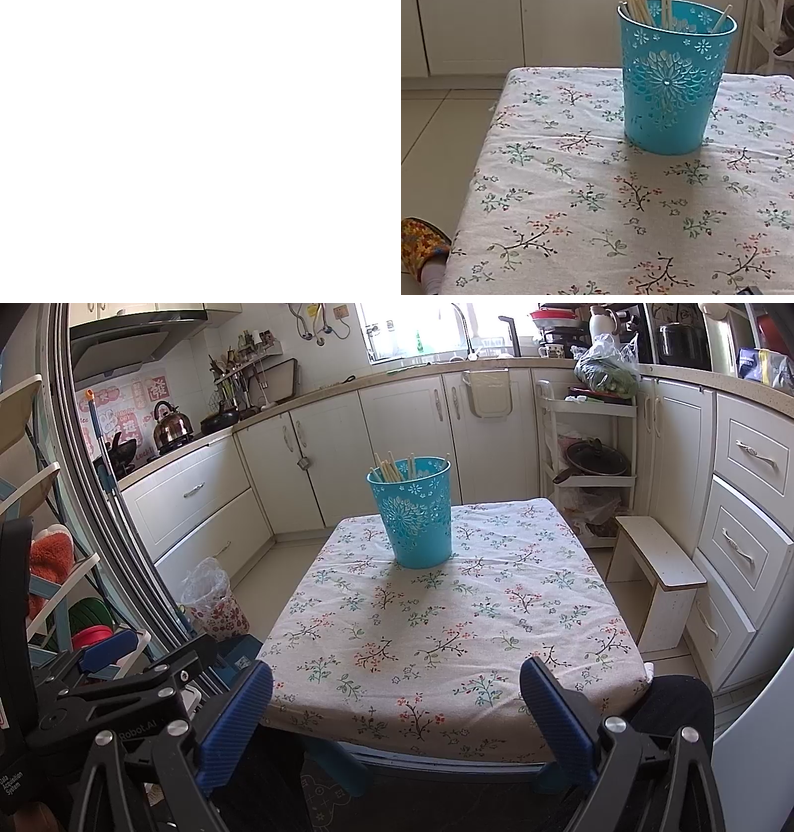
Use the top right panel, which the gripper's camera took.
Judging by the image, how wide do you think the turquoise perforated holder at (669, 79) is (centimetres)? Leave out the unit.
11.3
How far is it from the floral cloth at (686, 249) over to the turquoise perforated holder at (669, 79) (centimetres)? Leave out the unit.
17.7
